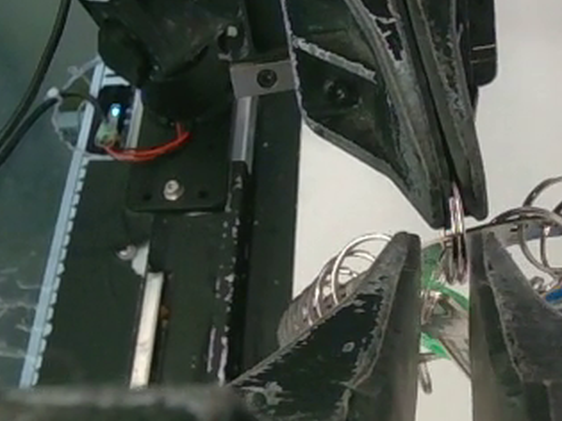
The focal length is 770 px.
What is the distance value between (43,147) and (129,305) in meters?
0.16

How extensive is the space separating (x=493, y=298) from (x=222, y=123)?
50.4cm

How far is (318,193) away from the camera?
0.57 metres

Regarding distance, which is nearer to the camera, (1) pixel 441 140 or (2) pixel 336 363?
(2) pixel 336 363

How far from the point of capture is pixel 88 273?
1.859 feet

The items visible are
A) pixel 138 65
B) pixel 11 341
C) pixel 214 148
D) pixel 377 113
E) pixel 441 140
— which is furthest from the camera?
pixel 214 148

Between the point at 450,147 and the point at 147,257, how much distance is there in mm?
427

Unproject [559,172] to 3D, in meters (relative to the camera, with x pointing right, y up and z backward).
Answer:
(0.205, 0.028, -0.541)

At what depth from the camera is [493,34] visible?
0.22 metres

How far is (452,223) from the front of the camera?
0.15 metres

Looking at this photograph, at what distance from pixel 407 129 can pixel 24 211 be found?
0.48m

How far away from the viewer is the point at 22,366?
543 mm

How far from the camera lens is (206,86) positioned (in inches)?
22.55

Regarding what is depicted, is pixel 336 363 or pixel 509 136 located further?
pixel 509 136

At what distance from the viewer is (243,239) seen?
0.56 meters

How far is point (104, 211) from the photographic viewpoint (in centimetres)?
58.9

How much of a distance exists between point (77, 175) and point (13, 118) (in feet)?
0.23

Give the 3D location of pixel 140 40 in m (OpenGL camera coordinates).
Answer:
(-0.083, 0.105, -0.493)

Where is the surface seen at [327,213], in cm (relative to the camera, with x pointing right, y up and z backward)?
(3.5, -0.2, -56.2)

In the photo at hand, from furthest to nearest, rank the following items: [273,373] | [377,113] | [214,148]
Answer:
[214,148] > [377,113] > [273,373]

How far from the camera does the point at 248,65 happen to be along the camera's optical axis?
22.7cm

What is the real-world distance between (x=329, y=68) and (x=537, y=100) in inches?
16.27

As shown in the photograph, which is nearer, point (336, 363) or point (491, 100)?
point (336, 363)
